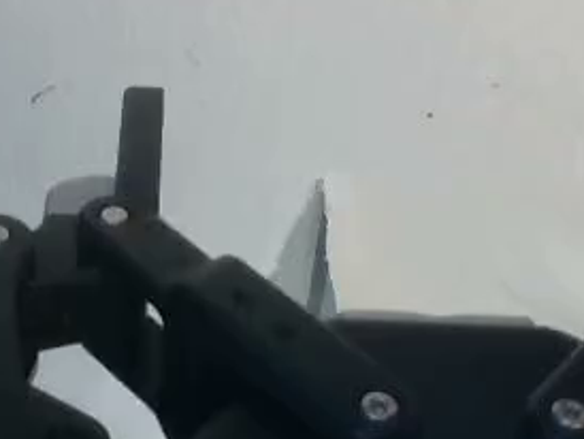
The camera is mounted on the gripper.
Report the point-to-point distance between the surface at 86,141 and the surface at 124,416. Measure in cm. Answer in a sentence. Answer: The surface at 86,141 and the surface at 124,416 sit about 21.6 centimetres from each other.
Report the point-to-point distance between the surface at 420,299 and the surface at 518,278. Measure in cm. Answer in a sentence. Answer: The surface at 420,299 and the surface at 518,278 sit about 5.6 centimetres from each other.
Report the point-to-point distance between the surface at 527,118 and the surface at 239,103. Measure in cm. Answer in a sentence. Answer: The surface at 527,118 and the surface at 239,103 sit about 14.6 centimetres from each other.
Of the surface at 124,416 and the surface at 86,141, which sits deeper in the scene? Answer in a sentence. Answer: Comparing the surface at 124,416 with the surface at 86,141, the object at greater depth is the surface at 124,416.
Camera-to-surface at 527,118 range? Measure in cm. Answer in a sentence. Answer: From the look of it, the surface at 527,118 is 67.2 centimetres from the camera.
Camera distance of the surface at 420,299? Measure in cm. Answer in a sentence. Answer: In this image, the depth of the surface at 420,299 is roughly 75.3 centimetres.
